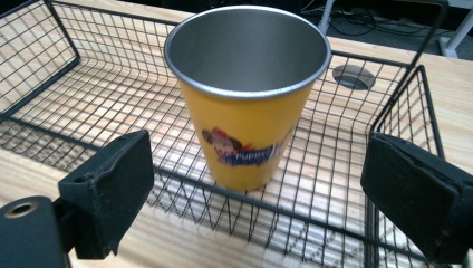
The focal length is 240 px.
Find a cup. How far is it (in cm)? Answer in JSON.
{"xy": [247, 53], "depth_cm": 17.1}
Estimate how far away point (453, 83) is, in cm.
28.1
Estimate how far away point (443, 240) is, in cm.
6.1
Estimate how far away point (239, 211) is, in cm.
18.6
